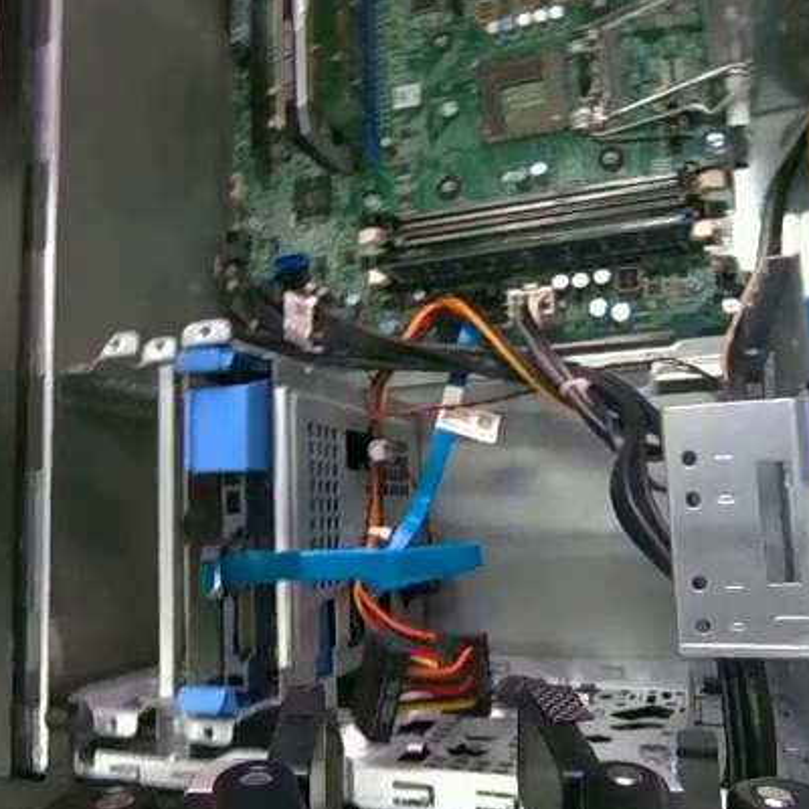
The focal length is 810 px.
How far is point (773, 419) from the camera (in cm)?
19.3
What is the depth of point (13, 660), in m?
0.257
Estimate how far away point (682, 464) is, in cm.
19.9
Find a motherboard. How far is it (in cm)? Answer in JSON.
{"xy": [484, 100], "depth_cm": 38.5}
